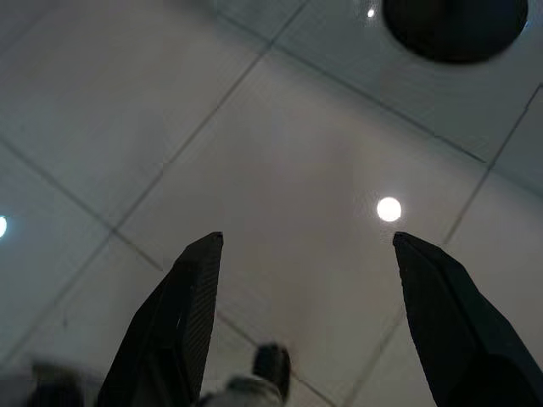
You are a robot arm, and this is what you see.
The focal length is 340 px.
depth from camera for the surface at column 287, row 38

84.5 centimeters.

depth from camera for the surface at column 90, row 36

91.3 centimeters.

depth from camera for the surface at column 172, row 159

75.7 centimeters.

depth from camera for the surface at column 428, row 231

64.5 centimeters.

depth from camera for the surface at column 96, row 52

89.1 centimeters.

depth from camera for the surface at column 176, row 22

89.5 centimeters.

